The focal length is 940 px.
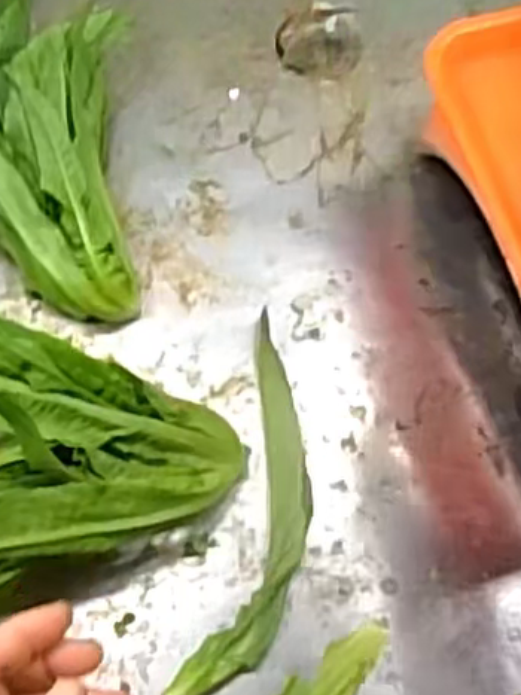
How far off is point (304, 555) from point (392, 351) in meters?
0.138

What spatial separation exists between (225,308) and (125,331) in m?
0.062

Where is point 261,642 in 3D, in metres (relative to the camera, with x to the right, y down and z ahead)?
(0.001, 0.161, 0.501)

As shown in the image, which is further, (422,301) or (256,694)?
(422,301)

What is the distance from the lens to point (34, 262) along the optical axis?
1.772 feet

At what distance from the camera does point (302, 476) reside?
53.8 centimetres

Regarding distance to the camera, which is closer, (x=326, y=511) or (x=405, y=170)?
(x=326, y=511)

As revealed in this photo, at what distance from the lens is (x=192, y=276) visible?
23.05 inches

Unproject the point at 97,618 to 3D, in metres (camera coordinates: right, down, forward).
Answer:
(-0.090, 0.149, 0.502)

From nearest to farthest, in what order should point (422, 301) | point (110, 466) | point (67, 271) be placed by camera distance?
point (110, 466), point (67, 271), point (422, 301)

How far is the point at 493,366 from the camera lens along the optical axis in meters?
0.588

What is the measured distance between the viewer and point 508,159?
493mm

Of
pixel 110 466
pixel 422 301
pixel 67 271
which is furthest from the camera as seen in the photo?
pixel 422 301

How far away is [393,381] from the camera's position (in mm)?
572

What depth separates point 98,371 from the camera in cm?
47.1

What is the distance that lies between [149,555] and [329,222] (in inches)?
9.43

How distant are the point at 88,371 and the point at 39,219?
117mm

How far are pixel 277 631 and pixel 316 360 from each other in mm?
163

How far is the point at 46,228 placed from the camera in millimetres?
537

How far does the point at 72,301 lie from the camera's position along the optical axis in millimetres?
542

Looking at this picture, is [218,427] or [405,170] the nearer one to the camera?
[218,427]

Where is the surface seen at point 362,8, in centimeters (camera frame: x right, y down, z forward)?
(6.8, -23.0, 66.9)

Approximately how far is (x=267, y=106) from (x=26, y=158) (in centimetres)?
16.7
